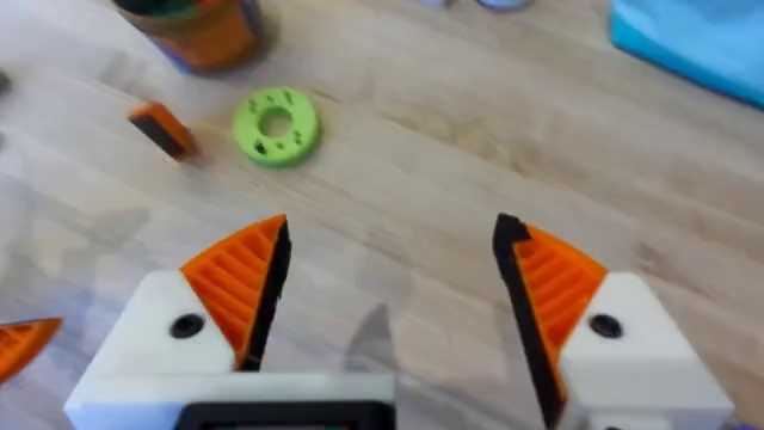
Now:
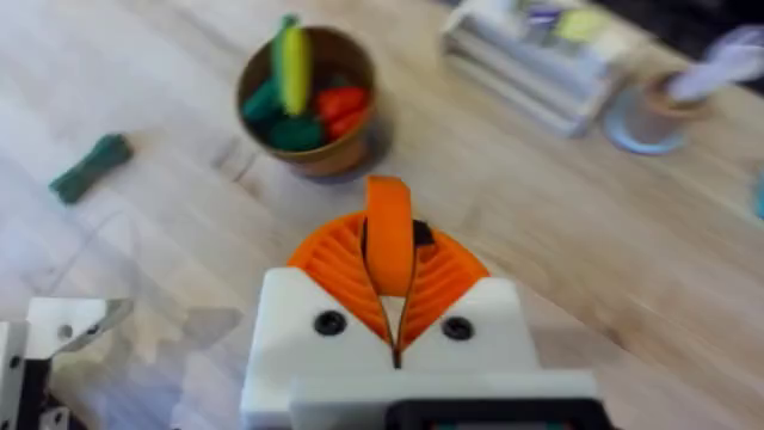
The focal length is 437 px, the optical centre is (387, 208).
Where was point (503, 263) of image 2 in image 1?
[402, 120]
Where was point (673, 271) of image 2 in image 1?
[553, 102]
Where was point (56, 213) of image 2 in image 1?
out of view
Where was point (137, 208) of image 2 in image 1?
[25, 132]
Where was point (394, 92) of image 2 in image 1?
out of view
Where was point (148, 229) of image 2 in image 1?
[40, 150]
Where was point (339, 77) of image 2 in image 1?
out of view
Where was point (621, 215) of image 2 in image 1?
[501, 64]
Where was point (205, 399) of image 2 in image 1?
[120, 298]
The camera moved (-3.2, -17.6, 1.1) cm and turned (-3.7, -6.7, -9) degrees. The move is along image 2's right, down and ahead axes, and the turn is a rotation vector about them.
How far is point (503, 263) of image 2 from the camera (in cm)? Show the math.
Same point in image 1: (402, 120)
Lens distortion: small
With the camera's turn undone = (402, 120) rotated by (3.7, 6.7, 9) degrees = (470, 97)
Shift in y = 97 - 263 = -166 px
Pixels from centre = 97 - 208 = -111 px
Depth = (focal length * move down - pixels from centre * move ahead) / shift = (437 * (-17.6) - (-111) * 1.1) / (-166) = (-7691.2 - (-122.1)) / (-166) = -7569.1 / (-166) = 45.6 cm
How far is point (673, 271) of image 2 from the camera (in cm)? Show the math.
Same point in image 1: (553, 102)
Lens distortion: small
With the camera's turn undone = (553, 102) rotated by (3.7, 6.7, 9) degrees = (636, 98)
Shift in y = 98 - 271 = -173 px
Pixels from centre = 98 - 208 = -110 px
Depth = (focal length * move down - pixels from centre * move ahead) / shift = (437 * (-17.6) - (-110) * 1.1) / (-173) = (-7691.2 - (-121)) / (-173) = -7570.2 / (-173) = 43.8 cm
